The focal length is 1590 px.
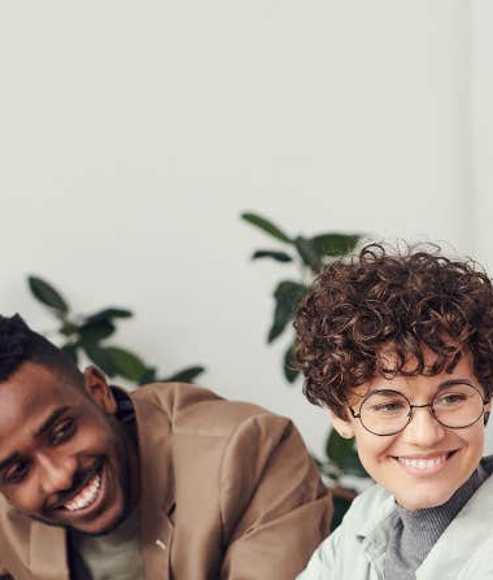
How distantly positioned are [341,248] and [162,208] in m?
0.59

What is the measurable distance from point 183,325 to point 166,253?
0.61 feet

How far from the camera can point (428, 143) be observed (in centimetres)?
434

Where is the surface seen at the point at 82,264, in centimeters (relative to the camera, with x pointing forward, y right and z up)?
(403, -41, 6)

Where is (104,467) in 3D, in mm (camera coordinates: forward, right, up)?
(2285, -204, -255)

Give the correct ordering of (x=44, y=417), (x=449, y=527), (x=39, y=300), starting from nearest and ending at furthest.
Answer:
(x=449, y=527) → (x=44, y=417) → (x=39, y=300)

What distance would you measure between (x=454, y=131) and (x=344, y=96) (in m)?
0.33

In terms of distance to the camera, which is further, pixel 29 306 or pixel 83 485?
pixel 29 306

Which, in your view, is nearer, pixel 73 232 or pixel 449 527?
pixel 449 527

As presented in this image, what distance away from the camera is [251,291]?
4.16 m

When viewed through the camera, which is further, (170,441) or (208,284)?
(208,284)

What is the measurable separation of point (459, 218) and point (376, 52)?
0.50 metres

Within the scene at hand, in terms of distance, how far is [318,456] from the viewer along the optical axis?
4.22 metres

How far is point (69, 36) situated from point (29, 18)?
0.11m

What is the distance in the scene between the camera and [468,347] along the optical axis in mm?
1869

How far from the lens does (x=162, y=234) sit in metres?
4.09

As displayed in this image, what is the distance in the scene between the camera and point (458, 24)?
4360mm

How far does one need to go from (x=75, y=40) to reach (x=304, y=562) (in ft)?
6.86

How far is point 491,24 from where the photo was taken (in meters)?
4.26

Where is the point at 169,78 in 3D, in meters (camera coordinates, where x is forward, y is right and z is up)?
(4.11, -0.19, 0.53)

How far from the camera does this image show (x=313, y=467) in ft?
7.94

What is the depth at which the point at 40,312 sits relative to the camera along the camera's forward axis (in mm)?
3981

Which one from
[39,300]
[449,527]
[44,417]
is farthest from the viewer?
[39,300]
